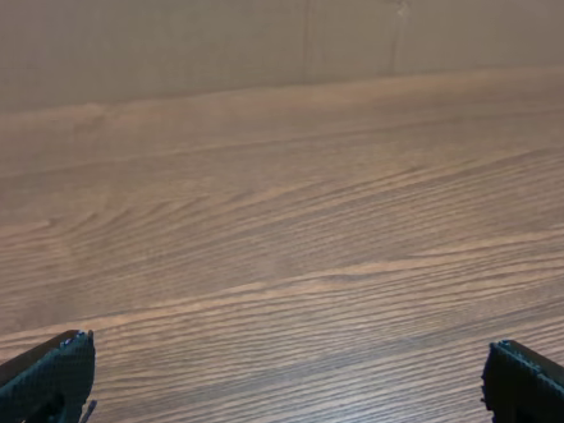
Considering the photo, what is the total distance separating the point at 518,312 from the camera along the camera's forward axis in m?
0.295

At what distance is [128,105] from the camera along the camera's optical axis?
0.565 meters

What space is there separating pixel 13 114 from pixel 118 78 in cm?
14.0

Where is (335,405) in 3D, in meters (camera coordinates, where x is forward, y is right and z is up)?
(0.243, 0.032, -0.114)

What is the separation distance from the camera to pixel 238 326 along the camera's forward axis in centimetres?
28.7

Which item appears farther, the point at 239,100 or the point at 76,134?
the point at 239,100

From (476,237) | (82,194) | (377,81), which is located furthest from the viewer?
(377,81)

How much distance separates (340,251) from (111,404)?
19.6cm

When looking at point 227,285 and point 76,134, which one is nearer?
point 227,285

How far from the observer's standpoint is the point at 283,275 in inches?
12.76

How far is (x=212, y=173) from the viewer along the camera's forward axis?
0.436 meters

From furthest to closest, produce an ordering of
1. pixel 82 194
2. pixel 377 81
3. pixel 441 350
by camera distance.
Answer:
pixel 377 81 > pixel 82 194 > pixel 441 350

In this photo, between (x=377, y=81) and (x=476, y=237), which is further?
(x=377, y=81)

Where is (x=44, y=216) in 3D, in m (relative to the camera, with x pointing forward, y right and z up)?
(0.380, -0.215, -0.005)

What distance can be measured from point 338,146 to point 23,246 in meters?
0.327

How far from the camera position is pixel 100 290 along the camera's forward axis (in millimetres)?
311

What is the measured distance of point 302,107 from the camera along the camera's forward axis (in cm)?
56.2

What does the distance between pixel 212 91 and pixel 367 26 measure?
24.6 cm

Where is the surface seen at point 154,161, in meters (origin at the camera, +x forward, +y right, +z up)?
(0.454, -0.138, 0.054)

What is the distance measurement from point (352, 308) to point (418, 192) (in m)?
0.166

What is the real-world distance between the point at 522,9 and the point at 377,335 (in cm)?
63.7

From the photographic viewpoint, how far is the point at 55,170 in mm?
440

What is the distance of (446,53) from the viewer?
66.1 centimetres
